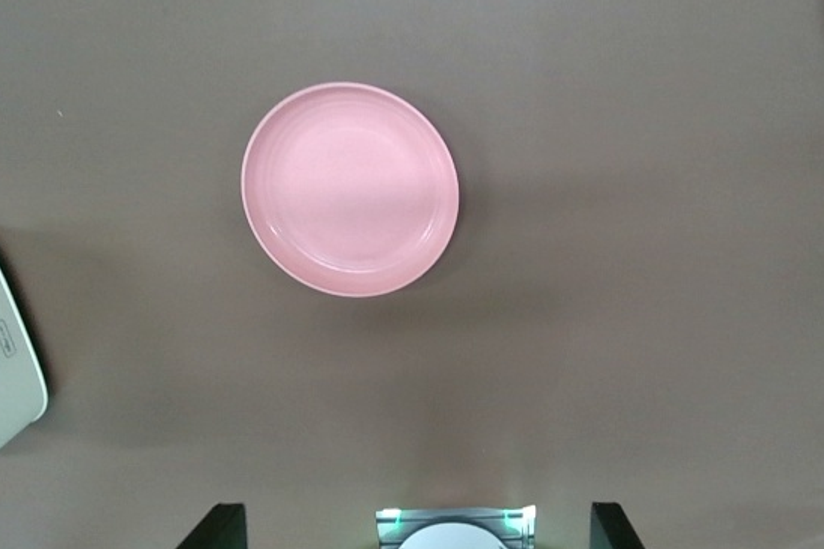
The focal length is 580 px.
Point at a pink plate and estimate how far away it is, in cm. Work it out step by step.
Pixel: (351, 190)
Edges: (242, 189), (457, 189)
Span in the image = 457 - 242 = 215 px
True span ≈ 19.8 cm
Distance = focal length · true span / span in the image = 580 · 19.8 / 215 = 53.4 cm
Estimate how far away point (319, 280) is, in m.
0.574
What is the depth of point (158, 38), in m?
0.502
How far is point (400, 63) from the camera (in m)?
0.513
